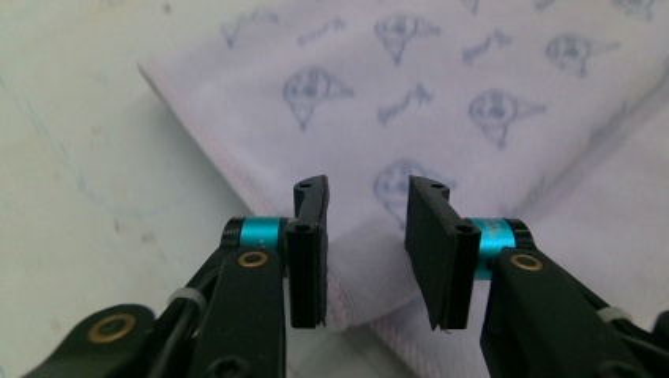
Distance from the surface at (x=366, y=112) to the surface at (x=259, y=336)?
around 12.5 centimeters
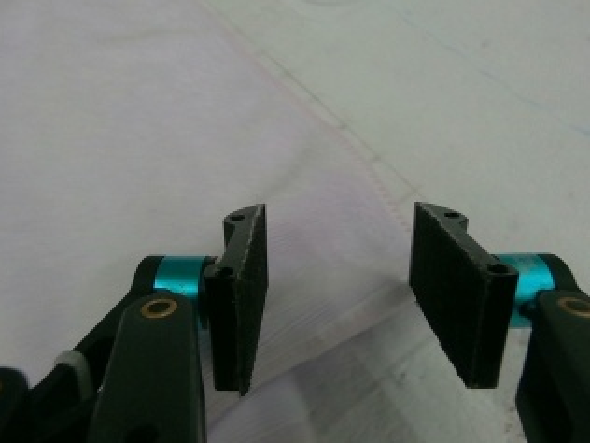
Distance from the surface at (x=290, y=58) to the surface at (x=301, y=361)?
around 12.4 centimeters
